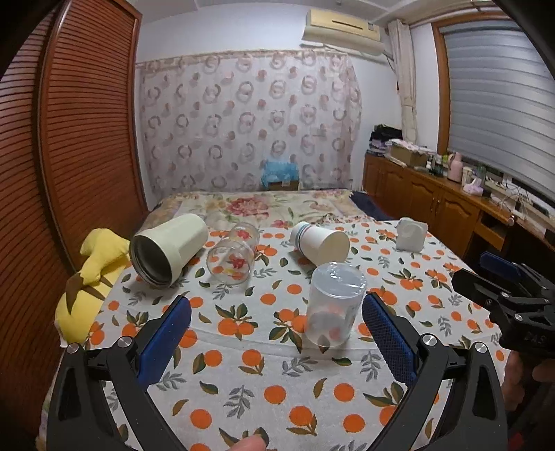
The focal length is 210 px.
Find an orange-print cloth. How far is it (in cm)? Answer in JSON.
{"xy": [243, 372], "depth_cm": 18.5}
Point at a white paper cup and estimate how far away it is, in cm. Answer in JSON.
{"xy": [321, 245], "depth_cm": 29.8}
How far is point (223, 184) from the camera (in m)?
2.134
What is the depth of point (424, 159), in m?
1.469
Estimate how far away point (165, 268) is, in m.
0.319
